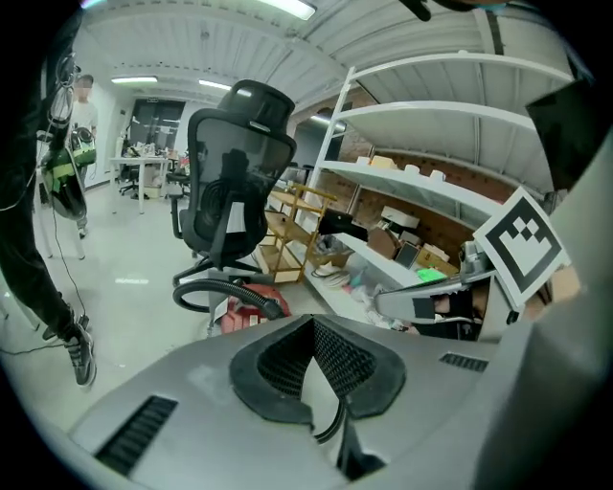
<question>The surface at <351, 340> and the surface at <374, 132>: which is further from the camera?</question>
<answer>the surface at <374, 132></answer>
<question>The surface at <217, 256> nearer to the lens than the surface at <424, 158>?</question>
<answer>yes</answer>
<question>The surface at <387, 165> is how far from the camera in inches?</question>
<answer>27 in</answer>
<question>The surface at <331, 286> — depth in inches?</question>
<answer>41 in</answer>
<question>How far does the camera sit from the surface at <201, 211> in inches?</question>
<answer>23 in</answer>
<question>Roughly how far is the surface at <424, 158> from the surface at <217, 256> in the actual scene in inches?</question>
<answer>66 in</answer>
